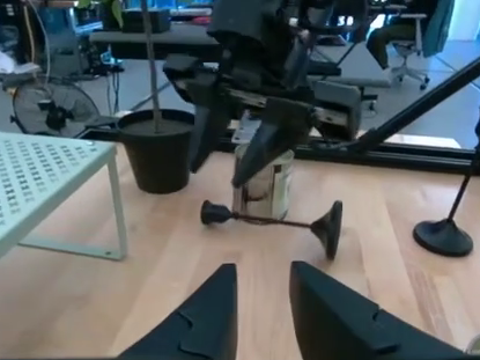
To keep the part of the black plant pot near (156, 149) in the shot while discarding one half, left or right, which half goes?
Right.
If you swept your gaze across the photo from one side edge to the other, which edge, left or right, should you start from to reach the black plant pot near (156, 149) as early as possible?
Left.
